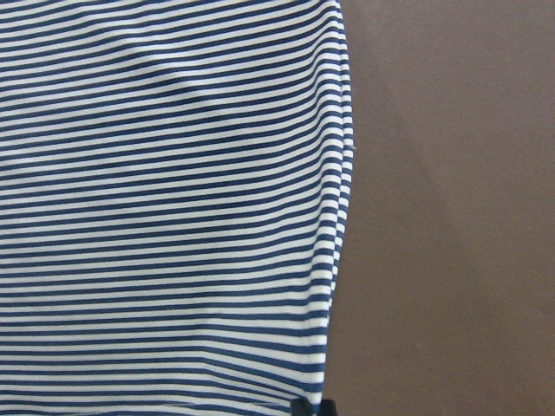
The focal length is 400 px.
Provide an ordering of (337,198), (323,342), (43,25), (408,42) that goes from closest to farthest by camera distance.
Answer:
(323,342)
(337,198)
(408,42)
(43,25)

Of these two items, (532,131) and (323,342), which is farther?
(532,131)

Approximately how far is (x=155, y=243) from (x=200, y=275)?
0.031 m

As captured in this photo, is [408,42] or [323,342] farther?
[408,42]

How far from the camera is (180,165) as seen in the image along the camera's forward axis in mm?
222

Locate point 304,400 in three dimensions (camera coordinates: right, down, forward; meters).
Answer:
(0.010, 0.075, 0.155)

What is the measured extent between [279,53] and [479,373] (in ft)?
0.667

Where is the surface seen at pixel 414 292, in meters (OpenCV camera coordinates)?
(0.073, 0.046, 0.216)

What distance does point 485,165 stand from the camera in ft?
0.694

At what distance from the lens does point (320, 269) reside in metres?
0.187

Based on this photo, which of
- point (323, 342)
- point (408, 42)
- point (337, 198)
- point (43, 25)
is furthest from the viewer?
point (43, 25)

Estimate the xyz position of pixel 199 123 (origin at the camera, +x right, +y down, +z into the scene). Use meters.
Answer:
(-0.044, -0.046, 0.223)

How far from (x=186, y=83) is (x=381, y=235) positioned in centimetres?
13.7

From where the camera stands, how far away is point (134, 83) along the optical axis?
232 millimetres

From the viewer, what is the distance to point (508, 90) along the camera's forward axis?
210 millimetres

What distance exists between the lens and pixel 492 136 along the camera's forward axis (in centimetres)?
21.1

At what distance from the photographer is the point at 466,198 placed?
0.213 m

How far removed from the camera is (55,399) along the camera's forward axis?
0.676 ft

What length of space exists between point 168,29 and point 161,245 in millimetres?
124

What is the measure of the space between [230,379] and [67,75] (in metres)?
0.196

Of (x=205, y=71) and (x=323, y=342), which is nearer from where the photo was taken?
(x=323, y=342)

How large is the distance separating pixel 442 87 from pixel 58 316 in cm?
24.1

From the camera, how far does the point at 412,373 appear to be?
0.708 ft
